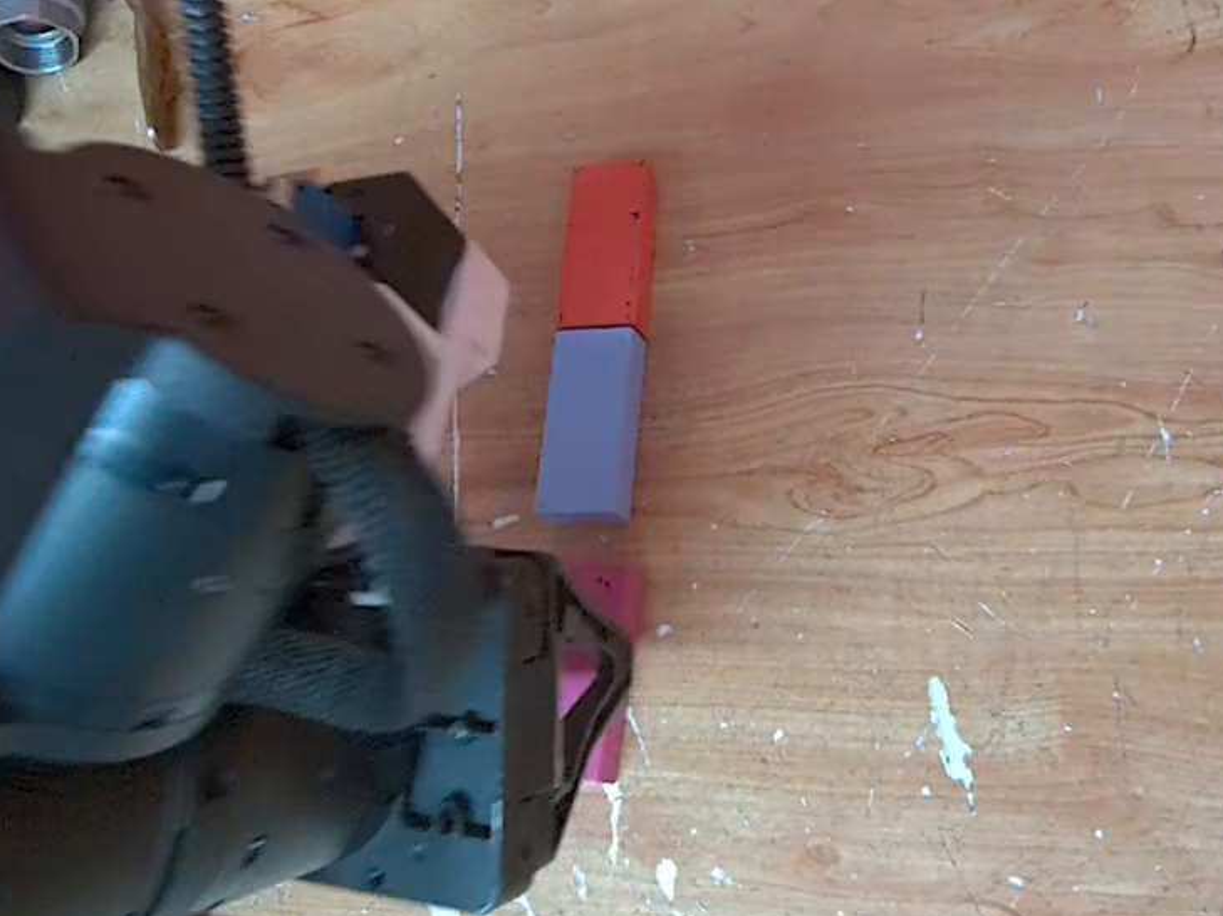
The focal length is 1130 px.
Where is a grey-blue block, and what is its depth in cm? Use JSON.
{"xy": [589, 433], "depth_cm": 37.7}
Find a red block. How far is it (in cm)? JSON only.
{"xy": [613, 188], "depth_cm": 41.0}
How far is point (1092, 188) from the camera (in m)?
0.38
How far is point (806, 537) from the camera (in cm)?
35.8
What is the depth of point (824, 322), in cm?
38.5
